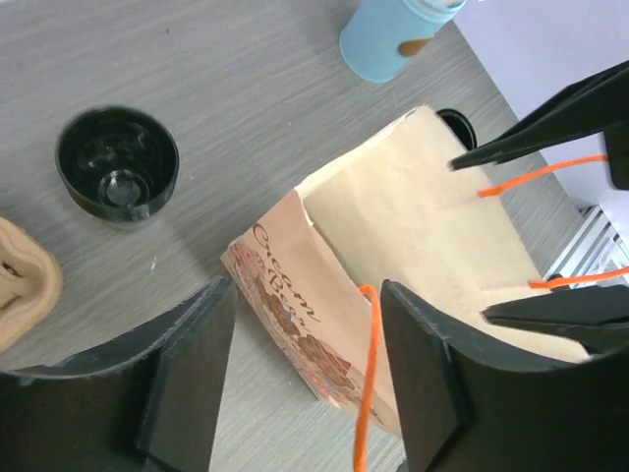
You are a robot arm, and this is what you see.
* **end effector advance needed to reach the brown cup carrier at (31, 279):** 11.1 centimeters.
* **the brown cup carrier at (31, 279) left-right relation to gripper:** Left.
